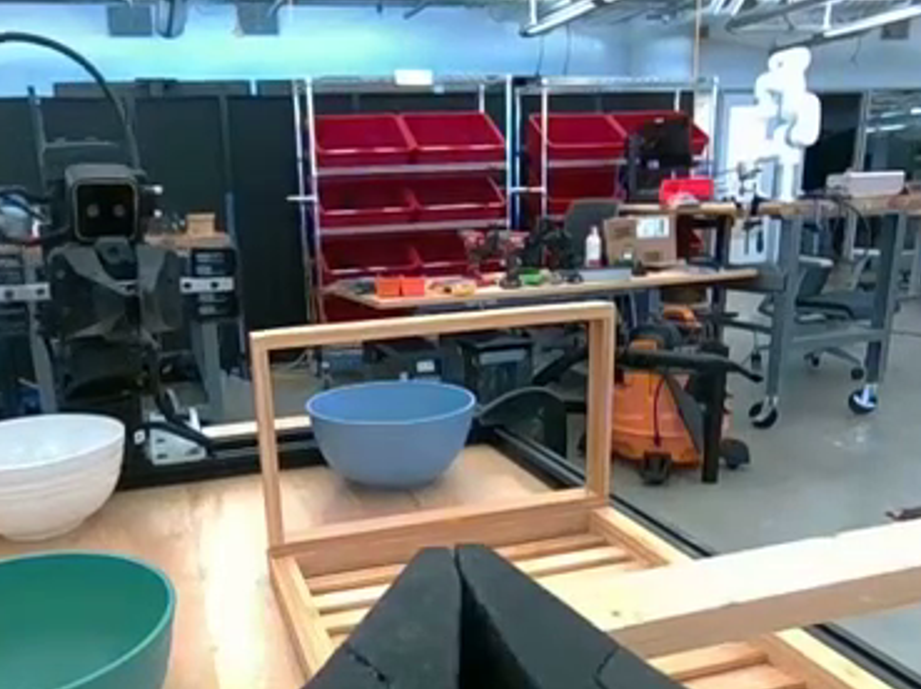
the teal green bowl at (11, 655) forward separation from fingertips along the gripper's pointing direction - 10.3 inches.
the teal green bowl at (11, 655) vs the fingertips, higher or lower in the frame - Lower.
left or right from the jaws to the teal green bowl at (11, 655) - Left.
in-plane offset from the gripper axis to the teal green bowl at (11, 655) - Left 7.9 inches and down 7.9 inches.
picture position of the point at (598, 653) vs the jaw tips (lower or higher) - Lower.
